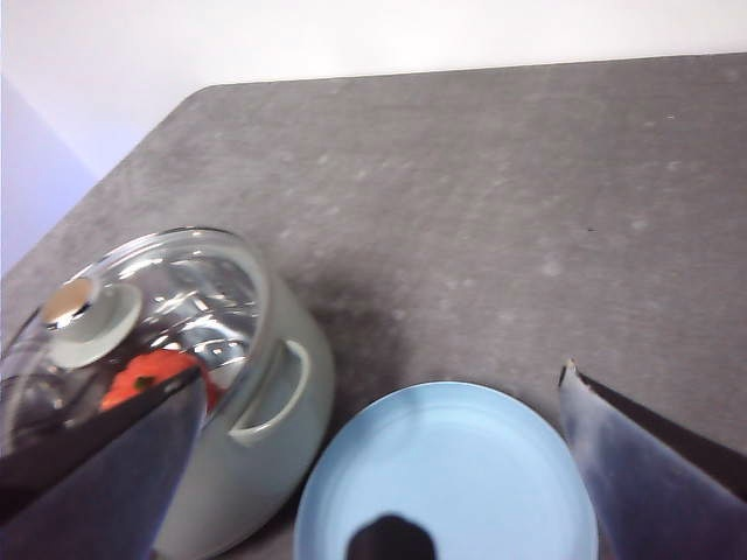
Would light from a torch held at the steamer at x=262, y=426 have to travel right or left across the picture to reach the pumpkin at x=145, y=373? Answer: left
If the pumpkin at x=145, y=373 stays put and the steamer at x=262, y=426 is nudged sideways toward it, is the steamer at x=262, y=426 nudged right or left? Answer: left
